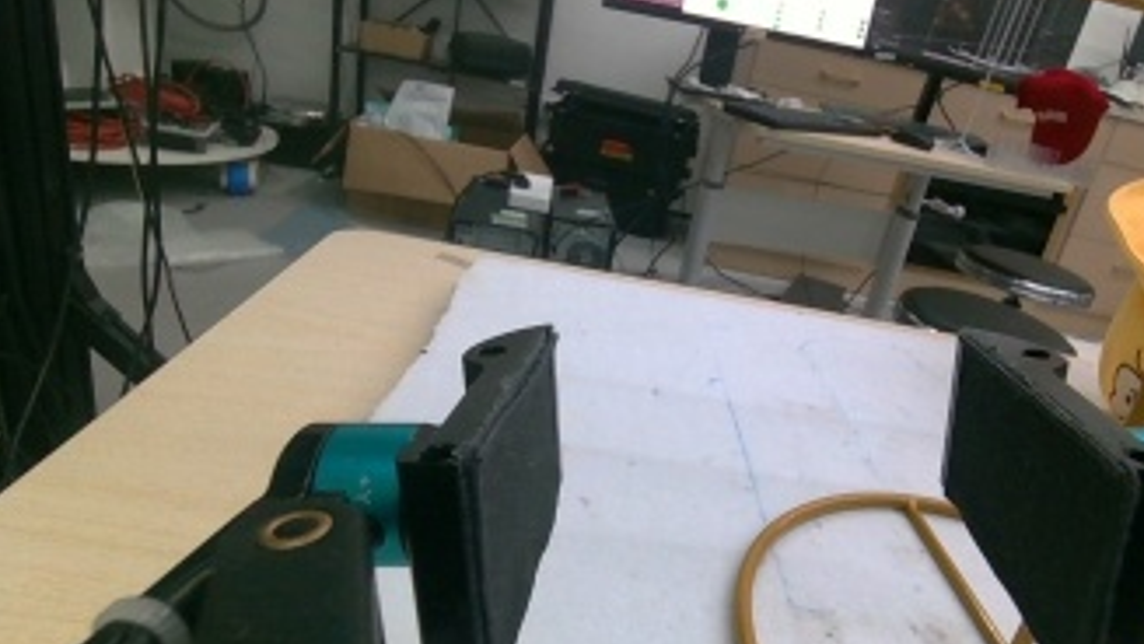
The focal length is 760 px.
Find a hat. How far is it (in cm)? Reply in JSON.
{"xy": [1065, 99], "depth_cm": 164.4}
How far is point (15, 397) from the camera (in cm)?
94.0
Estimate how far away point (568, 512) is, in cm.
24.4
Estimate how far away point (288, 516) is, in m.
0.063
